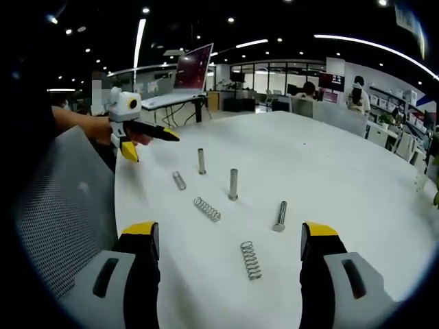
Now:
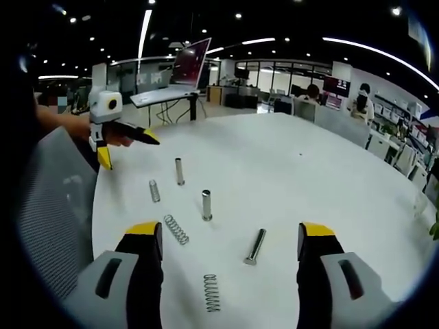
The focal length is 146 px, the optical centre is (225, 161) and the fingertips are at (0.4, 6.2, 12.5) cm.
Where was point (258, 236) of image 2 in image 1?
[281, 207]
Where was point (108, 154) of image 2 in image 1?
[134, 148]
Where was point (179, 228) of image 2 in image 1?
[210, 207]
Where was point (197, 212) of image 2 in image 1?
[223, 194]
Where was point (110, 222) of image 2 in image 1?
[135, 212]
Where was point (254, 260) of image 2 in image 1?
[283, 224]
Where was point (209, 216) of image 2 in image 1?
[235, 196]
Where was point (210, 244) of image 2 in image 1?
[240, 218]
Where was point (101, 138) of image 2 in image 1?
[124, 134]
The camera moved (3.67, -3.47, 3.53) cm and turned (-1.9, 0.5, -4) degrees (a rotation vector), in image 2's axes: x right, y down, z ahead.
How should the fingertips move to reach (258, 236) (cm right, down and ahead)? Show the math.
In image 1: (281, 207)
Lens distortion: too large to triangulate
Depth ≈ 18.6 cm
Right of the camera ≈ 4.9 cm
Down from the camera ≈ 10.9 cm
From the fingertips = (right, down, depth) - fingertips = (4.9, 10.9, 18.6) - (0.4, 6.2, 12.5) = (4.5, 4.7, 6.1) cm
Would the fingertips close on that exact spot? no
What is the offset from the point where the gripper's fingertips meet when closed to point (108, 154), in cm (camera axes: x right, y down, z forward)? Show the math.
In image 1: (134, 148)
Lens distortion: too large to triangulate
Depth ≈ 18.7 cm
Right of the camera ≈ -19.8 cm
Down from the camera ≈ -1.1 cm
From the fingertips = (right, down, depth) - fingertips = (-19.8, -1.1, 18.7) - (0.4, 6.2, 12.5) = (-20.2, -7.3, 6.2) cm
Would the fingertips close on that exact spot? no
